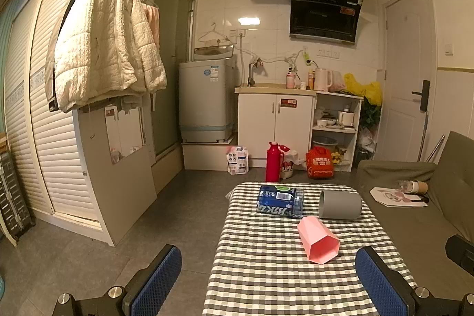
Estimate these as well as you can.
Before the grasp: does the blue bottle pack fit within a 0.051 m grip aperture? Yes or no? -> No
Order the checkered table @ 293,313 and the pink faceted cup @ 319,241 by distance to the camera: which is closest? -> The checkered table
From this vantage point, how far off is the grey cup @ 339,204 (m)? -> Roughly 0.494 m
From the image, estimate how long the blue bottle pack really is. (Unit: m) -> Roughly 0.112 m
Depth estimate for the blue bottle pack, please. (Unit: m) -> Roughly 0.503 m
